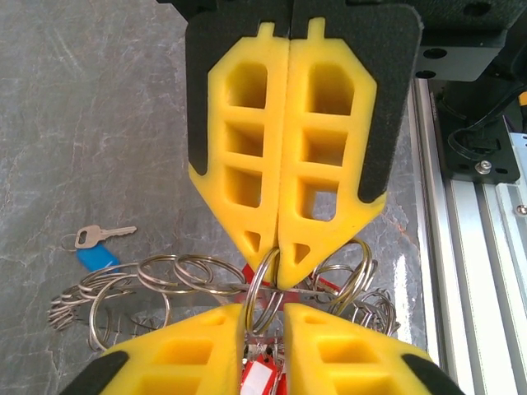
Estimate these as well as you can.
In the image, the sideways direction away from the key at <90, 234> for the gripper is right.
For the blue tag at <95, 258> to line up with the gripper, a person would need to move it in this view to the right.
